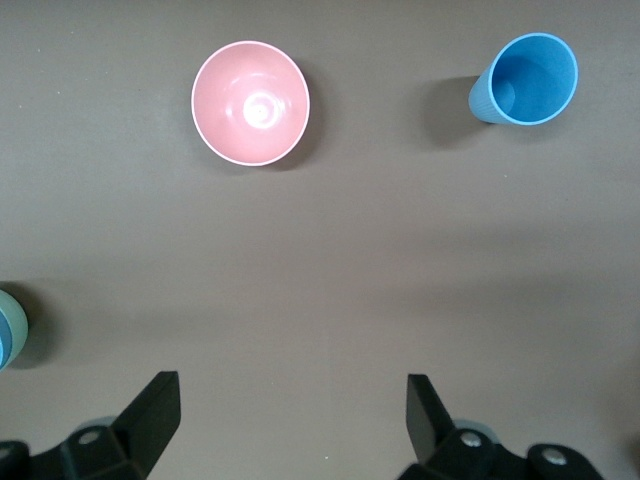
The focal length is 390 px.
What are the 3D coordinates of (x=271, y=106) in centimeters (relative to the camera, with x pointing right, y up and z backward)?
(-6.3, 16.6, -47.5)

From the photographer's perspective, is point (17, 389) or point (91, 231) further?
point (17, 389)

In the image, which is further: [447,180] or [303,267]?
[303,267]

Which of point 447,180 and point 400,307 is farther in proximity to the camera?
point 400,307

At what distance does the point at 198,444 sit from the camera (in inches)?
23.04

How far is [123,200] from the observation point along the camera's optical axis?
1.707ft

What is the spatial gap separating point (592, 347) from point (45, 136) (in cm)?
78.6

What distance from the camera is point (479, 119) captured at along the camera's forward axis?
473mm

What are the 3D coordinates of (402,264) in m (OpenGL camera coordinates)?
(0.106, -0.030, -0.513)

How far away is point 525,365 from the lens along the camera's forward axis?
52.8cm

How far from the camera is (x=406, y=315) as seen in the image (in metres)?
0.53

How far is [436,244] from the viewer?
505 mm

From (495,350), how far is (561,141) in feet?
0.93

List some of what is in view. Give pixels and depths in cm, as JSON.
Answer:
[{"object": "pink bowl", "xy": [250, 102], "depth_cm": 47.5}, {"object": "cup", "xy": [525, 80], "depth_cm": 43.1}]

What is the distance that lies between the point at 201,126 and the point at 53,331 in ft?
1.27

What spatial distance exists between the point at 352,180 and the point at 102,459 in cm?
43.1

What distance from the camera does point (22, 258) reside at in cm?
54.5

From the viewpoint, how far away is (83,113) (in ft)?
1.65
